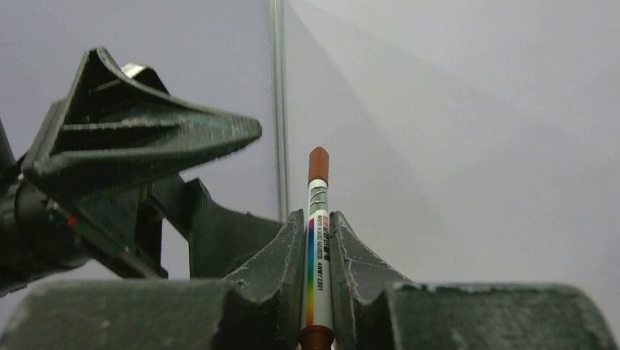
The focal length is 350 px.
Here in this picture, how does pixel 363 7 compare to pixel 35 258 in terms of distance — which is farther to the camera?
pixel 363 7

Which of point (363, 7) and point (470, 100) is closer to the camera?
point (470, 100)

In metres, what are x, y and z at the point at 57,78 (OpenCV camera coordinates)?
(-0.448, -0.172, 0.634)

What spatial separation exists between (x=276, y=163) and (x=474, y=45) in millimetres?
603

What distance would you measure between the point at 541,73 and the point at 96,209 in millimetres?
731

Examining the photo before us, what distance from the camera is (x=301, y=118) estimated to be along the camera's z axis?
101.1cm

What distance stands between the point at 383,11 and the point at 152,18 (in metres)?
0.515

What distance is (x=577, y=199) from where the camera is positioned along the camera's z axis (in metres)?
0.612

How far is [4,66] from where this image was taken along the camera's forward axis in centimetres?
57.9

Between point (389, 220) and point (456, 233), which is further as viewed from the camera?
point (389, 220)

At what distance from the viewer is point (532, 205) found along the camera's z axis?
2.160 feet

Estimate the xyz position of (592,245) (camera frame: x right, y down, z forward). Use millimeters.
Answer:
(506, 125, 603)

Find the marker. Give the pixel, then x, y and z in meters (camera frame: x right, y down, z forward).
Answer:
(316, 194), at (0.003, 0.009, 0.164)

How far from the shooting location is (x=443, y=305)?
3.3 centimetres

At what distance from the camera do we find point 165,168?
144mm

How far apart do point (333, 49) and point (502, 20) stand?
407 millimetres

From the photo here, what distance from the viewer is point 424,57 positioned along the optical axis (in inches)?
30.18

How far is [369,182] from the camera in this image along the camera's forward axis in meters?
0.887
